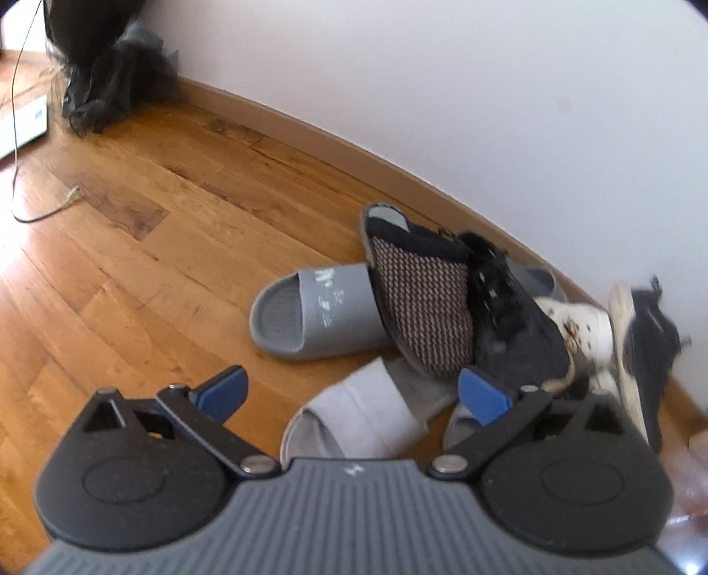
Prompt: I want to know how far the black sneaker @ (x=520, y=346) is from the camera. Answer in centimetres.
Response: 30.7 cm

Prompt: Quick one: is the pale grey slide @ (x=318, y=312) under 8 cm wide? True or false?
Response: false

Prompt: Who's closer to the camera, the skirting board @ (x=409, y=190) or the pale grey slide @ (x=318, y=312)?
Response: the pale grey slide

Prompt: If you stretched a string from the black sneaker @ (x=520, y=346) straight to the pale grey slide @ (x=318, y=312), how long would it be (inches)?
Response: 8.4 in

